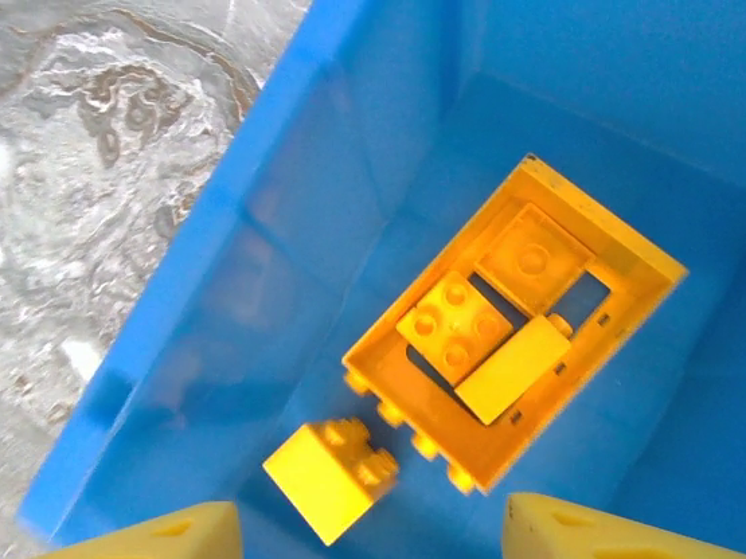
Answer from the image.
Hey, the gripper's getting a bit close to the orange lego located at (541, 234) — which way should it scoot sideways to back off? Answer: Left.
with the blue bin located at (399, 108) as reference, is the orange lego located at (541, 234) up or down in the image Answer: Down.
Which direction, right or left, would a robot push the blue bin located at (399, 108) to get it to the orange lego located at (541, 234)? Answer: Right.
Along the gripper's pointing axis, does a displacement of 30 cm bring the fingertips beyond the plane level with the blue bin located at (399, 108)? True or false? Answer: True.
